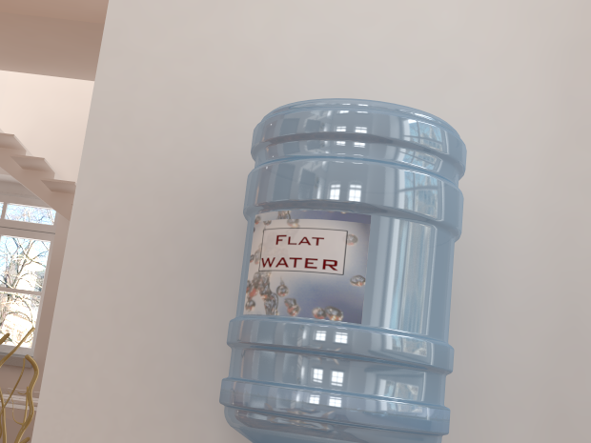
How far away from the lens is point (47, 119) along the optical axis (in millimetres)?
8299

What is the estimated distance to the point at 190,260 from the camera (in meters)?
1.71

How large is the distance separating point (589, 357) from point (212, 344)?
74cm

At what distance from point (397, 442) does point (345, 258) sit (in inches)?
10.9

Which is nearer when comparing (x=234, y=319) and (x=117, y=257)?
(x=234, y=319)

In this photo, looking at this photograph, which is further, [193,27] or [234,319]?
[193,27]

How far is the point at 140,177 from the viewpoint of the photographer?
174cm

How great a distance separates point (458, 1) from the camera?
6.11 ft

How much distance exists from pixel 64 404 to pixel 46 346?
21.6ft

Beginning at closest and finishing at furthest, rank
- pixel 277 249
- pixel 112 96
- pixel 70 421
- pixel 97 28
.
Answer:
pixel 277 249
pixel 70 421
pixel 112 96
pixel 97 28

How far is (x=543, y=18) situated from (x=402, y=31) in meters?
0.31

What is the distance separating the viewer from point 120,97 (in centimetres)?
177

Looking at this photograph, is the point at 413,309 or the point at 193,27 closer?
the point at 413,309

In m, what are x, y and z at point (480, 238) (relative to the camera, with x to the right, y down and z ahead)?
(0.38, 0.03, 1.77)

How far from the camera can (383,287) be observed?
51.2 inches

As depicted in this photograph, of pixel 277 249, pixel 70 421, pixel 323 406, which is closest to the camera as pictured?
pixel 323 406

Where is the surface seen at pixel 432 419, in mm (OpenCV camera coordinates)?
(203, 297, 1311)

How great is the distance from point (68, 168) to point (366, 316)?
24.1 ft

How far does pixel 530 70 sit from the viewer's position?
6.05 ft

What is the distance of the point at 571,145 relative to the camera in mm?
1816

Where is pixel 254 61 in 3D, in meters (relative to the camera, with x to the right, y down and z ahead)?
(-0.09, -0.34, 1.81)

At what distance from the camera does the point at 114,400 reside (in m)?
1.65

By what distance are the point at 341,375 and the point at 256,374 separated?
0.45ft
